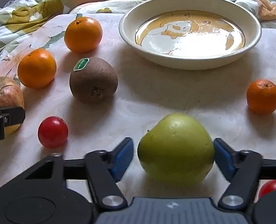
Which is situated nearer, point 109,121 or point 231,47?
point 109,121

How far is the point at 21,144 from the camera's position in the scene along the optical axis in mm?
205

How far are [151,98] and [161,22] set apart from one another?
161mm

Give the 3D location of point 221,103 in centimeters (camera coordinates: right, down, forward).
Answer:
(8.6, -0.9, 19.7)

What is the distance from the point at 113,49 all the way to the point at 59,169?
0.769 ft

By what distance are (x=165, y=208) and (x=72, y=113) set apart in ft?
0.61

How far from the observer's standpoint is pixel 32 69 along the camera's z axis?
0.23m

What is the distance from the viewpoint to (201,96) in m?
0.21

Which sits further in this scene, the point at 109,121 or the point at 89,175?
the point at 109,121

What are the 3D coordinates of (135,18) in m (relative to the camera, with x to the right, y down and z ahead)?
(-0.007, -0.145, 0.295)

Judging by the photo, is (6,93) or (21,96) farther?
(21,96)

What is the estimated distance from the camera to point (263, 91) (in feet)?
0.54

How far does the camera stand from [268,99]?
162 millimetres

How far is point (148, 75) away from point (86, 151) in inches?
4.50

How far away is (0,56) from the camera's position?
0.74m

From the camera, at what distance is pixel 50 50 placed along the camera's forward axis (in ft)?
1.05

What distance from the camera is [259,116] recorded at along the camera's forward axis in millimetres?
178

